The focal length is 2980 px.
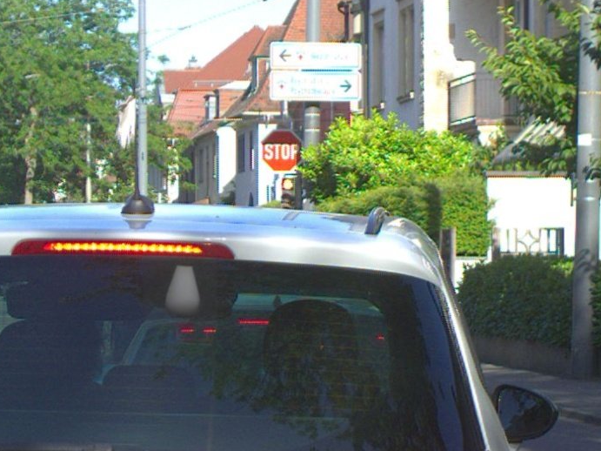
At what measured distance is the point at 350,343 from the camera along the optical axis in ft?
19.4

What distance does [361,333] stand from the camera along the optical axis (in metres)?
5.82

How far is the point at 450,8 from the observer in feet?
222

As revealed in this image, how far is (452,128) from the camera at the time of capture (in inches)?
2359

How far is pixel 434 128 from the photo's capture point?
197 feet

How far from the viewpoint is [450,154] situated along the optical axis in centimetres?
5741

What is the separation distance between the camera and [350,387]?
589 cm
